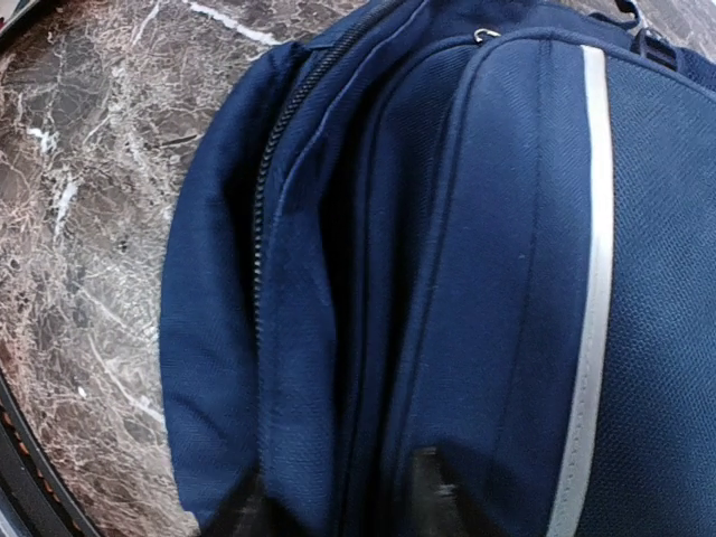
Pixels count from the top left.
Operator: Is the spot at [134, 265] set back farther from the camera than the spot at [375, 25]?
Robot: yes
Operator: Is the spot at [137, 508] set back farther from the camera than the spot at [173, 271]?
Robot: yes
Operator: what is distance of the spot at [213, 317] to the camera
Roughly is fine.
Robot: 4 inches
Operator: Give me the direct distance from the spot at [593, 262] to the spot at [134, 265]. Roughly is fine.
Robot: 7 inches
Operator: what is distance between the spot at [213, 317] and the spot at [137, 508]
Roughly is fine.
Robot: 4 inches
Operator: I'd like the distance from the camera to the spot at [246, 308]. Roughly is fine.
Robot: 4 inches
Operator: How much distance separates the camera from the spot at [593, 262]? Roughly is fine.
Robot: 4 inches
